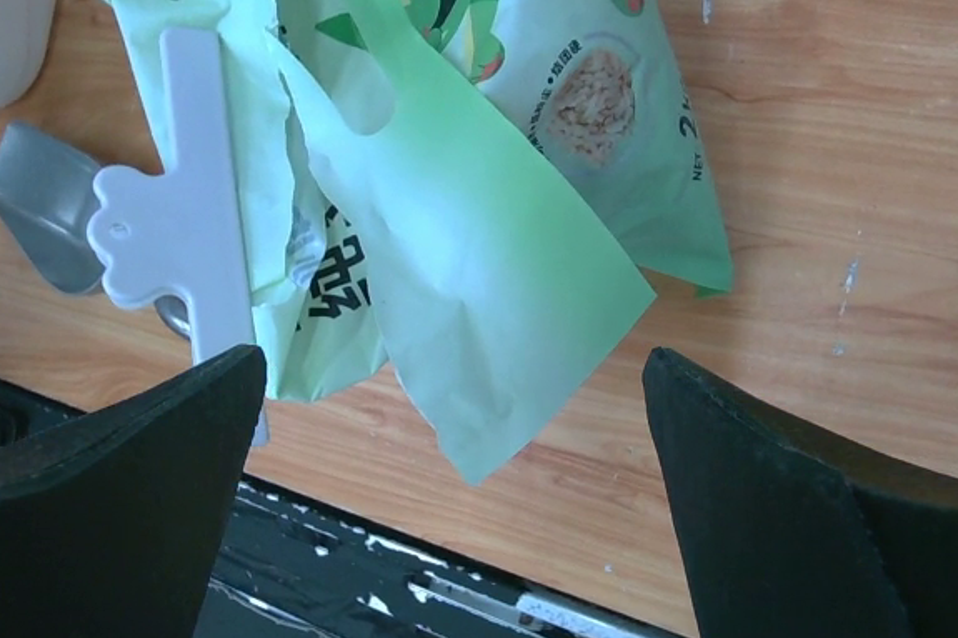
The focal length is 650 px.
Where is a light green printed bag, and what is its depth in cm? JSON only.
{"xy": [502, 294], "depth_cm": 19.4}
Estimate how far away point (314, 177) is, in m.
0.215
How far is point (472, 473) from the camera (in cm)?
19.7
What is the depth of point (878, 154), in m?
0.275
